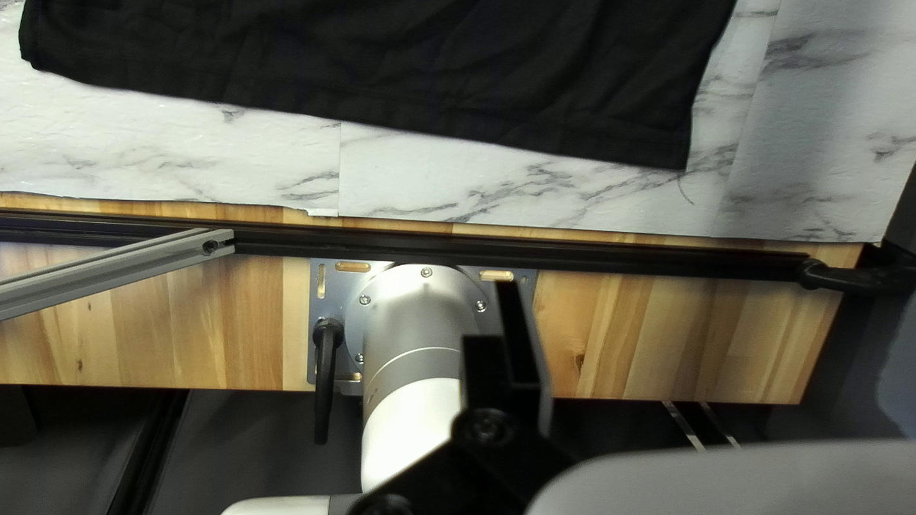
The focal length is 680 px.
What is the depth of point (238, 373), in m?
0.588
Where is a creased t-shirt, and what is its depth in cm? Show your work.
Pixel: (526, 46)
Opposite edges: (23, 56), (707, 56)
Apparent span = 707 - 23 = 684 px
True span ≈ 47.1 cm
Distance = focal length * true span / apparent span = 680 * 47.1 / 684 = 46.8 cm
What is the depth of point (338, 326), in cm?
56.6
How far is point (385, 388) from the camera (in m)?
0.430
